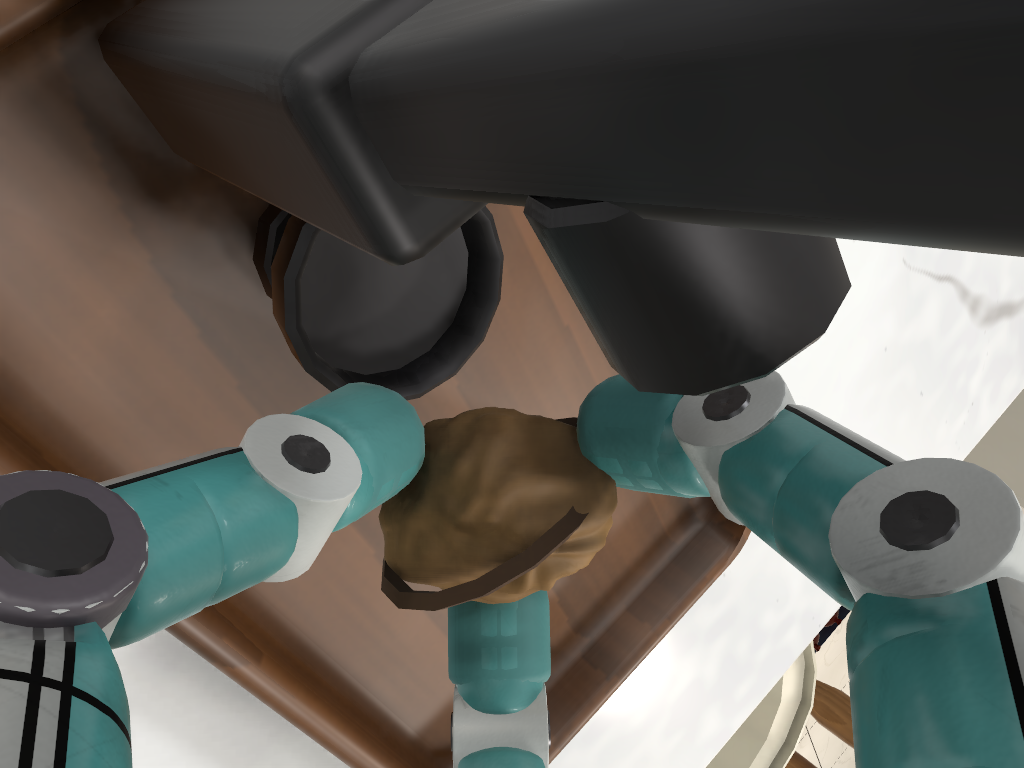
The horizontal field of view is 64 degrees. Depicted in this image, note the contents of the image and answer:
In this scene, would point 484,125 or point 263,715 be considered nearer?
point 484,125

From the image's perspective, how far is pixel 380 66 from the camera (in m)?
0.07

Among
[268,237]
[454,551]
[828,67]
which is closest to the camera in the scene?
[828,67]

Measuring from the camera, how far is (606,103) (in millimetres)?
49

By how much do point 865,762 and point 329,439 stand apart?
0.203ft

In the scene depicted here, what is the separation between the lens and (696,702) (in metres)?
0.39

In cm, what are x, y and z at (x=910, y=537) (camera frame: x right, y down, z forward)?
(3.2, 1.2, 6.7)

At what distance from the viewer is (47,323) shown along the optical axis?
14.9cm

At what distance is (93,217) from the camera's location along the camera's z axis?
0.483 feet

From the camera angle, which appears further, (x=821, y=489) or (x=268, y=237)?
(x=268, y=237)

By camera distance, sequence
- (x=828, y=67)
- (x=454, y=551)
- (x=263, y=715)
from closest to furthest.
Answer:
(x=828, y=67)
(x=454, y=551)
(x=263, y=715)

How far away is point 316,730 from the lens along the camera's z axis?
0.647 feet

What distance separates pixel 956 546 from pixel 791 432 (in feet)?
0.07

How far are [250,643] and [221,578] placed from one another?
11.2cm

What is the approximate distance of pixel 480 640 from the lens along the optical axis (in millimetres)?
119

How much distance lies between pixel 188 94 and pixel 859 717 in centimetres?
10.3

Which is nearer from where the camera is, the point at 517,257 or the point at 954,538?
the point at 954,538

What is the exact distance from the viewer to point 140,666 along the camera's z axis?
7.93 inches

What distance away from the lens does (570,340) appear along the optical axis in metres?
0.23

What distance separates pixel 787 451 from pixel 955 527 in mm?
19

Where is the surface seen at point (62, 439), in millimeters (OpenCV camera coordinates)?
(-86, 11, 157)

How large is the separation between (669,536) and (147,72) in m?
0.23

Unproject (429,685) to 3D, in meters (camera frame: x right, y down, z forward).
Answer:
(-0.025, 0.090, 0.246)
